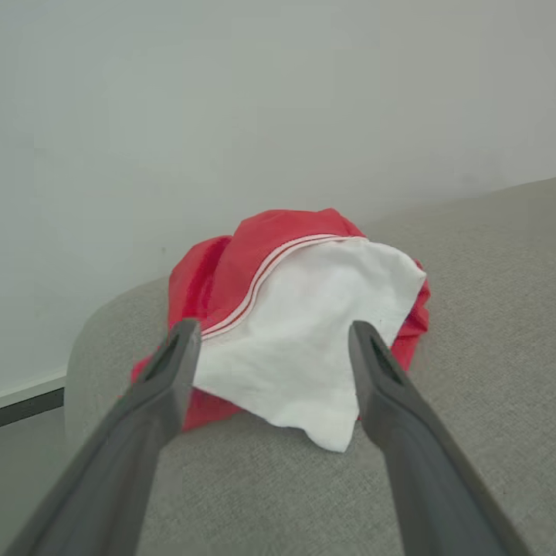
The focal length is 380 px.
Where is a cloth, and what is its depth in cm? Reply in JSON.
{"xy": [276, 284], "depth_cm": 21.3}
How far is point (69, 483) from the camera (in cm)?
6.1
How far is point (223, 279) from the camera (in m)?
0.25
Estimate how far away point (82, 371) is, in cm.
31.5
